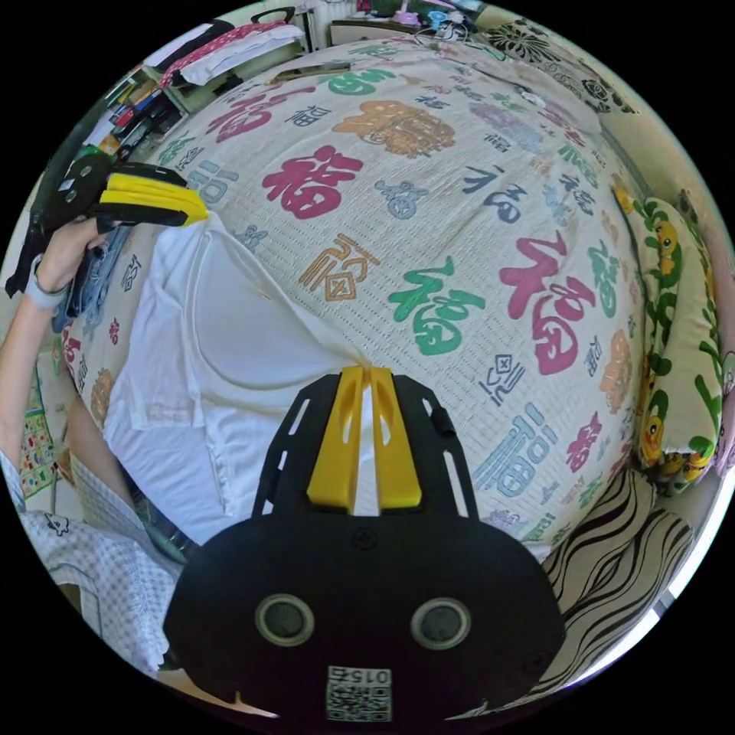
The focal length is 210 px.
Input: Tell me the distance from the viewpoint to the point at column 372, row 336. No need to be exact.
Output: 0.24m
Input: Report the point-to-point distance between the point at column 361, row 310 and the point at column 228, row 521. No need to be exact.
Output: 0.40m
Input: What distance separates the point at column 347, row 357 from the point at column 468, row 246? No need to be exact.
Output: 0.20m
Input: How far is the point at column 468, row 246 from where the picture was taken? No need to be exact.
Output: 0.22m
